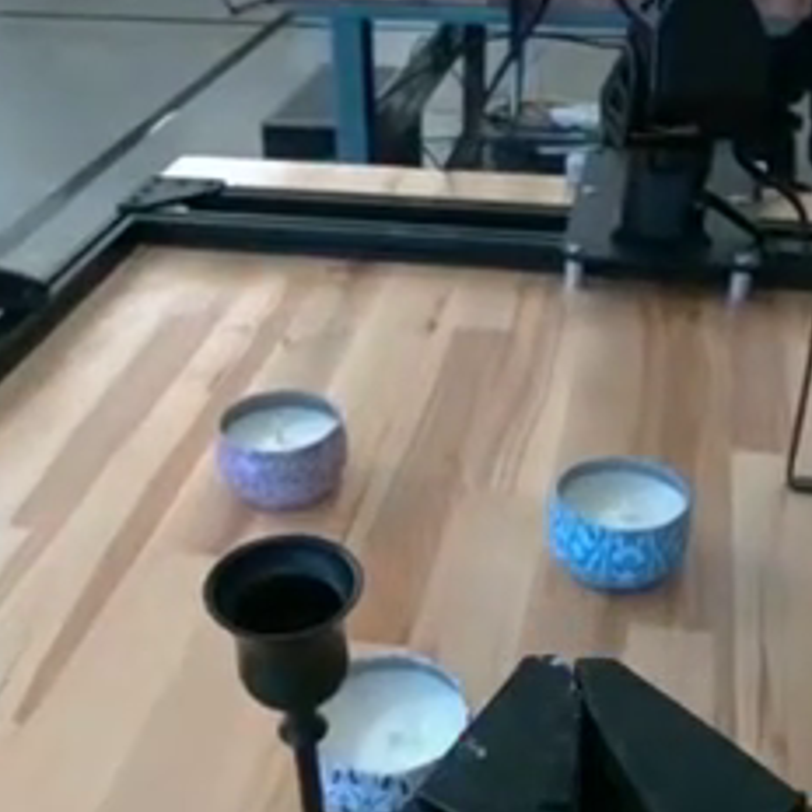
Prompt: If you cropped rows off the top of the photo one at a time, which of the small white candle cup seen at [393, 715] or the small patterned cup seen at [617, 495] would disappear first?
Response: The small patterned cup.

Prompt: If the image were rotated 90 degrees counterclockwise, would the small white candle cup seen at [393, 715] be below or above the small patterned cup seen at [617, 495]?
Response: Below.

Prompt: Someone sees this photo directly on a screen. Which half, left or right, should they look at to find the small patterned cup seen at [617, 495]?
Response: Right.

